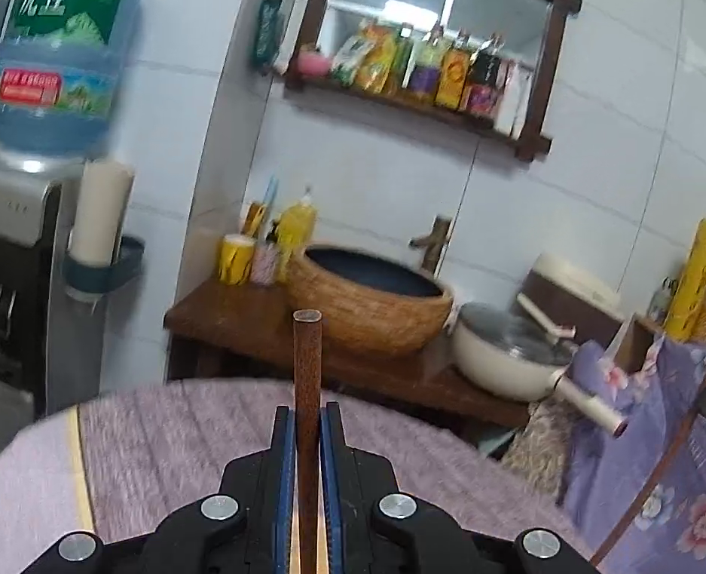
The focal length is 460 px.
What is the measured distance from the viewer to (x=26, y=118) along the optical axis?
608 mm

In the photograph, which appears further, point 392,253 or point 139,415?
point 392,253

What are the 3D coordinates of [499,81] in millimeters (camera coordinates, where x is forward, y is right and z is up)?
(1069, 385, 525)

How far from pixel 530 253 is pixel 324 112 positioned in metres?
0.708

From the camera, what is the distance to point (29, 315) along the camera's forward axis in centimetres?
66.5

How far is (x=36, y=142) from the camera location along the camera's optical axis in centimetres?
65.0

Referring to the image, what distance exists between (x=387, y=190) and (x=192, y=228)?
22.05 inches

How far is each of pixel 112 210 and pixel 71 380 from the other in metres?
0.411

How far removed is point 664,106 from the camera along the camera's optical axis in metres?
1.142

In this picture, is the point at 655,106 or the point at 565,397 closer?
the point at 565,397

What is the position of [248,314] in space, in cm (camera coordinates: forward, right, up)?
(99.1, -22.8, -6.1)

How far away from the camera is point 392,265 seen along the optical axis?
1.198 metres

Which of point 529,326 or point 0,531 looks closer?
point 0,531

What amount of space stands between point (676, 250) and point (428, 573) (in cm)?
162.0

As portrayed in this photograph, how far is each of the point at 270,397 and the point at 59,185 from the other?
48.5 cm

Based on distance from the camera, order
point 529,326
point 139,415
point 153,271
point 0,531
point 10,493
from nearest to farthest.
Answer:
1. point 0,531
2. point 10,493
3. point 139,415
4. point 153,271
5. point 529,326

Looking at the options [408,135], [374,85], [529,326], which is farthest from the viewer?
[408,135]

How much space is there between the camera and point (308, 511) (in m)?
0.117

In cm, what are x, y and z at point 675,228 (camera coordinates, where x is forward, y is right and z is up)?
(124.4, 106.8, 19.5)

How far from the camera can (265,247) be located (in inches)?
45.67

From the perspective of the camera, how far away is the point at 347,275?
1.165 m

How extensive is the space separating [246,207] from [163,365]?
515 mm

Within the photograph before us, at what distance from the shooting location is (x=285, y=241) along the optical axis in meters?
1.196
